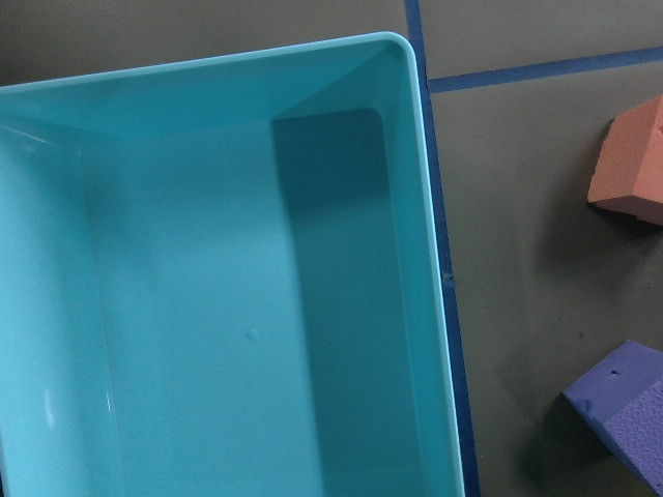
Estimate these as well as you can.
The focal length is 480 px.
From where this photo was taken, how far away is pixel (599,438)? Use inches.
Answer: 13.5 inches
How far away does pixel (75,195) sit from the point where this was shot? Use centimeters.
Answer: 34.3 centimeters
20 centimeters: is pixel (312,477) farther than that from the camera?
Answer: yes
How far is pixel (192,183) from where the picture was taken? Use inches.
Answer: 13.7 inches
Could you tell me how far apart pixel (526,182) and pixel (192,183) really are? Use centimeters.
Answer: 23.8 centimeters
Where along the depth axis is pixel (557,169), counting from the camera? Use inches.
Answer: 13.3 inches
